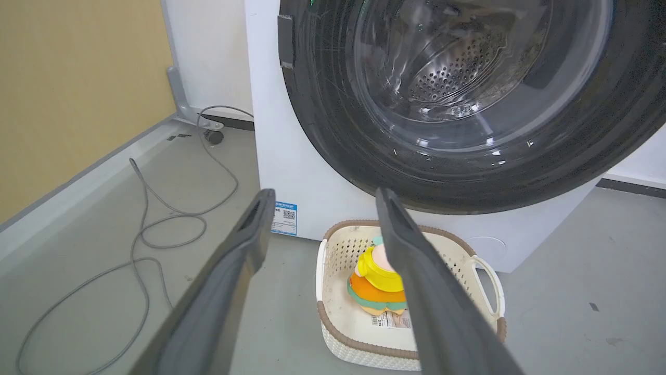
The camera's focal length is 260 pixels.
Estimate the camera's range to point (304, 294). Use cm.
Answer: About 55.8 centimetres.
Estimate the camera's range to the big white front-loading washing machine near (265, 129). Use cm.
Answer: About 45.5 centimetres.
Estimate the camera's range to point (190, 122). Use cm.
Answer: About 102.6 centimetres.
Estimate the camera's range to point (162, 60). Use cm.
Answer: About 87.9 centimetres.
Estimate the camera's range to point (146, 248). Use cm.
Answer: About 61.4 centimetres.
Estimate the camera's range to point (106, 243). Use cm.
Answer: About 61.7 centimetres.
